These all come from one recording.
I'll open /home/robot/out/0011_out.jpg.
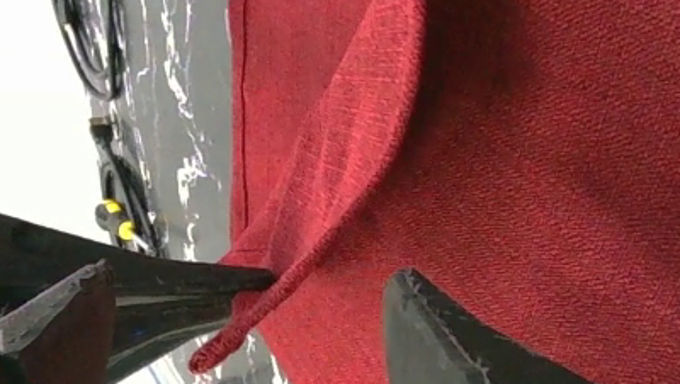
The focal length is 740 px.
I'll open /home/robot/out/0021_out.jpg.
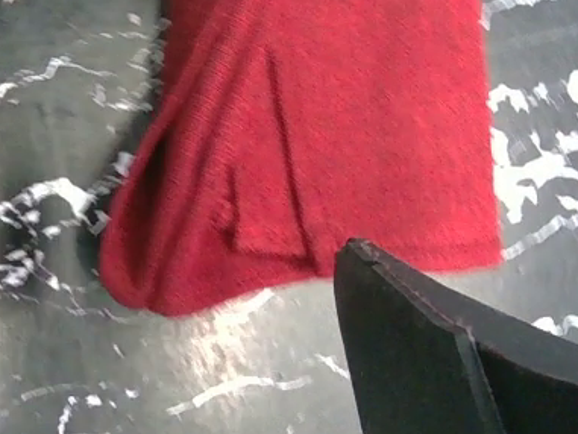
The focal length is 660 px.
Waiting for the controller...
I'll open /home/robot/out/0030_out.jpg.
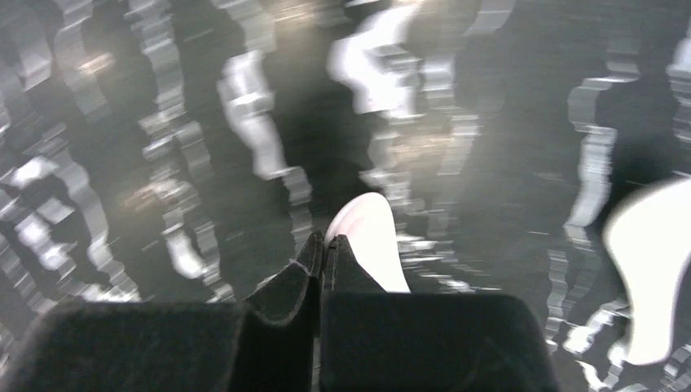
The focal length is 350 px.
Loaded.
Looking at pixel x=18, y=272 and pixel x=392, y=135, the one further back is pixel x=18, y=272.
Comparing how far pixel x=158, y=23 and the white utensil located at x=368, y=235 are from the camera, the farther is the white utensil located at x=368, y=235.
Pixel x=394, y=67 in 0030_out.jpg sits 13.8 centimetres from the camera.
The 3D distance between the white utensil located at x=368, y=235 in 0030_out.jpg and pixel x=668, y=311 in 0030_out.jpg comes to 17.2 centimetres.
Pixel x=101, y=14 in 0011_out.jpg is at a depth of 51.6 centimetres.
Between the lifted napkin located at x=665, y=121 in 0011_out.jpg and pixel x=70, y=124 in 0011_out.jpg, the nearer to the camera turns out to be the lifted napkin located at x=665, y=121 in 0011_out.jpg.
